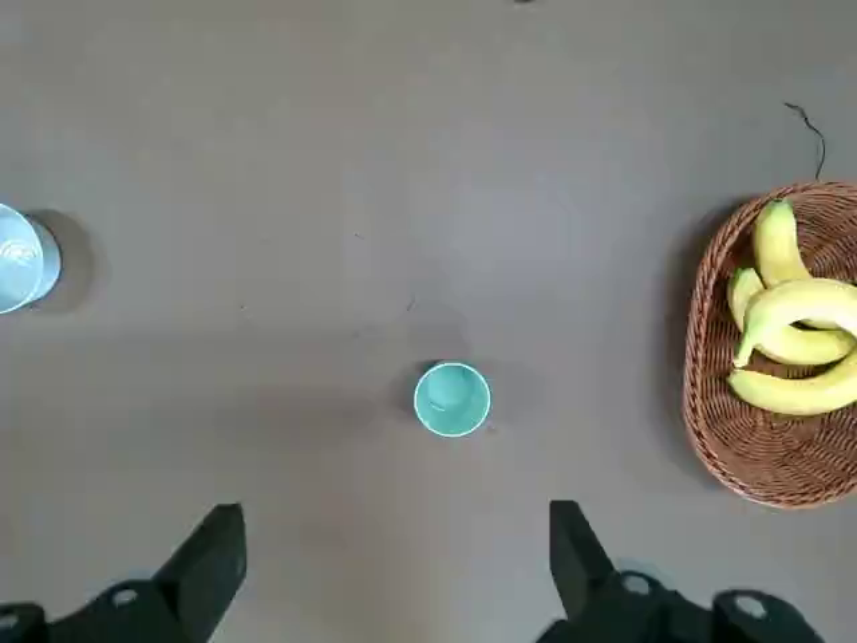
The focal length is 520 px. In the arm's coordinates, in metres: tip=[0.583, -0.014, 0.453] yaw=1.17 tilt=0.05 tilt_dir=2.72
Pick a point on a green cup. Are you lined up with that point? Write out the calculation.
Green cup: at (450, 394)
Going straight down, the gripper lands at: (424, 343)
Error right in the picture ≈ 0.030 m
Error up in the picture ≈ -0.058 m
Picture right, in the arm's axes = (cos(yaw), sin(yaw)) = (cos(1.17), sin(1.17)) = (0.390, 0.921)
Picture up, in the arm's axes = (-sin(yaw), cos(yaw)) = (-0.921, 0.390)
Move = error right × picture right + error up × picture up = 0.030 × (0.390, 0.921) + (-0.058) × (-0.921, 0.390) = (0.065, 0.005) m
New position = tip + move = (0.583, -0.014) + (0.065, 0.005) = (0.648, -0.009) m
Length of the move = √(0.065² + 0.005²) = 0.065 m
Lined up (within 0.02 m)? 0.065 ≥ 0.02, so no
